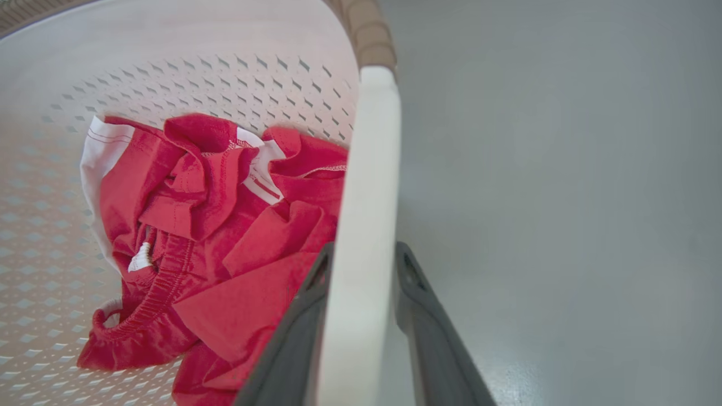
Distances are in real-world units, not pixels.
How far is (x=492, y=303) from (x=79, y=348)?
12.08 inches

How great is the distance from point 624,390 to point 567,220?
10.9cm

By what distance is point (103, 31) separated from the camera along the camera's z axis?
13.8 cm

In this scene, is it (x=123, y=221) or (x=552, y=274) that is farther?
(x=123, y=221)

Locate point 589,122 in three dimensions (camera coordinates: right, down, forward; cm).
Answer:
(15.5, -7.0, 18.3)

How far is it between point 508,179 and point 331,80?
0.136 metres

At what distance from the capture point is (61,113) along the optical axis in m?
0.185

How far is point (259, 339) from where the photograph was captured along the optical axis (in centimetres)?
15.2

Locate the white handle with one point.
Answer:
(364,186)

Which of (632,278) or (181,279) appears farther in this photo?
(181,279)

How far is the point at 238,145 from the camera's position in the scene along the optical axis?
0.217m

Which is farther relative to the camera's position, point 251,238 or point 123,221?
point 123,221

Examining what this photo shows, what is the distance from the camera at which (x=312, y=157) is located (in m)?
0.200

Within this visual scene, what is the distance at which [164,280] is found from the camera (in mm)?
207

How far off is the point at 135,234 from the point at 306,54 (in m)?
0.197

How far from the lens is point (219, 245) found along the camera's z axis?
0.686 ft

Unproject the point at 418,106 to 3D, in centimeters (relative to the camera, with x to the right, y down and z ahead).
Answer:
(4.6, -9.5, 22.0)

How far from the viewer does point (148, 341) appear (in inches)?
8.28
